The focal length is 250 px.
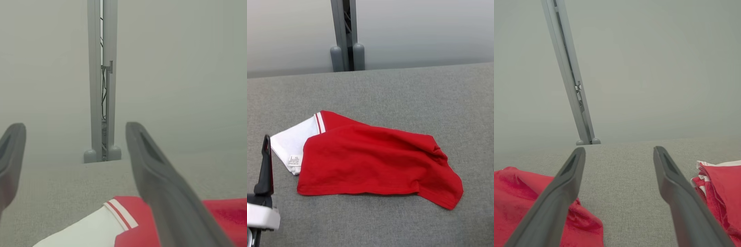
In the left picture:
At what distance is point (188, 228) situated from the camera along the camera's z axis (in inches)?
2.56

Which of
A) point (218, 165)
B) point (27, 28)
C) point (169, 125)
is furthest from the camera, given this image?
point (169, 125)

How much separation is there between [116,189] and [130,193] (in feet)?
0.077

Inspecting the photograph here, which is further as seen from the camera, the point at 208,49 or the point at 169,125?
the point at 169,125

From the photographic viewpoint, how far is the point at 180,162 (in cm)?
47.7

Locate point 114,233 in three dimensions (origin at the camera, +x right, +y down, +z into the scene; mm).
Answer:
(-11, 131, 307)

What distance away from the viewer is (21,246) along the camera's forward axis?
28.1 centimetres

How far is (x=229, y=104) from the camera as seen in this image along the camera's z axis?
80.3 centimetres

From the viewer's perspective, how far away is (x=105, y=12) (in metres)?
0.617

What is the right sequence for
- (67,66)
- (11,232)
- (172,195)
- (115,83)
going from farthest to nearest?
(115,83) → (67,66) → (11,232) → (172,195)

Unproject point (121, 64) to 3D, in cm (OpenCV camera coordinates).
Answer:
(-0.5, -16.0, 68.1)

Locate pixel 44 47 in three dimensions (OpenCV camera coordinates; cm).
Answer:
(-19.7, -19.2, 60.4)

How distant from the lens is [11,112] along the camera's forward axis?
648 mm

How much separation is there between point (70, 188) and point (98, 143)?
369 millimetres

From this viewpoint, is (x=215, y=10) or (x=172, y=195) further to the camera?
(x=215, y=10)

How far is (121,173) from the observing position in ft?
1.440

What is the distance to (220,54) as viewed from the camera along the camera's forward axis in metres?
0.732

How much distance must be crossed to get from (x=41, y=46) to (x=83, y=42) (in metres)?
0.107

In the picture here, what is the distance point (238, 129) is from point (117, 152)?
0.385 meters

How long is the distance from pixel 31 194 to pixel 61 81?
0.356 metres

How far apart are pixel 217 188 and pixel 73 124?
425 millimetres

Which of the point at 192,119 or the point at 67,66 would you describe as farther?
the point at 192,119

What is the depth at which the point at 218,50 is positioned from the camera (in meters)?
0.726
